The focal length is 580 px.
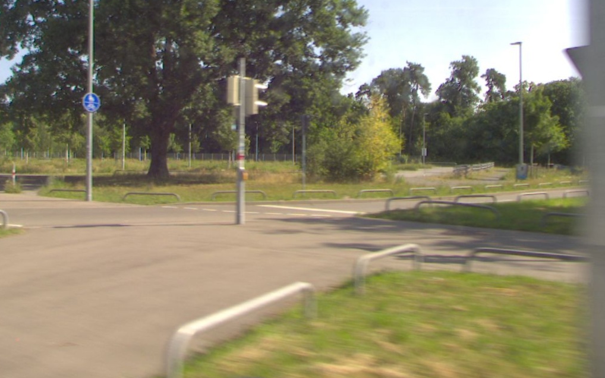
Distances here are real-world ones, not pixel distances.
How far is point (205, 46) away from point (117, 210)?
10005 millimetres

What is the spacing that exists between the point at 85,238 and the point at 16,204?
836 centimetres

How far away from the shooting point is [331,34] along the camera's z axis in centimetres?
2909

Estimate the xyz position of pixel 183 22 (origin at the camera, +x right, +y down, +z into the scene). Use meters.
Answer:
(-4.73, -6.32, 22.40)

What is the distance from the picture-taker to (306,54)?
3381 centimetres

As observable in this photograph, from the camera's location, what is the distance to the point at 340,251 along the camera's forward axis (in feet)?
30.8

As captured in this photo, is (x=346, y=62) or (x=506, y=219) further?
(x=346, y=62)

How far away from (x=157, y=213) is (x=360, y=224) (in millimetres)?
5478

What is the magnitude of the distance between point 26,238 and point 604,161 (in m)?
9.30

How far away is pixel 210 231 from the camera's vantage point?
1134 centimetres

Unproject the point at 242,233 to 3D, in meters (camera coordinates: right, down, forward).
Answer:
(-1.16, 0.82, 11.25)

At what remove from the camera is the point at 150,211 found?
15.8 m

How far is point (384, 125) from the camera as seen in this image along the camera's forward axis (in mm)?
31744

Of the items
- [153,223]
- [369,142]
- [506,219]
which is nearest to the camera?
[153,223]

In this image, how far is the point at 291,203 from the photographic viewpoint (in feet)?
66.2

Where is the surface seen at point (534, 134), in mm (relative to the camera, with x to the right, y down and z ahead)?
(17174, -4058, 46041)

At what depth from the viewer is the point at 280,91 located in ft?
93.2

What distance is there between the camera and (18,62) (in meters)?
30.7

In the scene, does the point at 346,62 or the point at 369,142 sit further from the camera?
the point at 369,142

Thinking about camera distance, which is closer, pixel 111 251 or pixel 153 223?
pixel 111 251

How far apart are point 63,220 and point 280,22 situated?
16.7 meters

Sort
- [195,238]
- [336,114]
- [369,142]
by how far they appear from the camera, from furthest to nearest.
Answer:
[336,114] > [369,142] > [195,238]

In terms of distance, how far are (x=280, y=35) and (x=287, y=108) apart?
4317mm
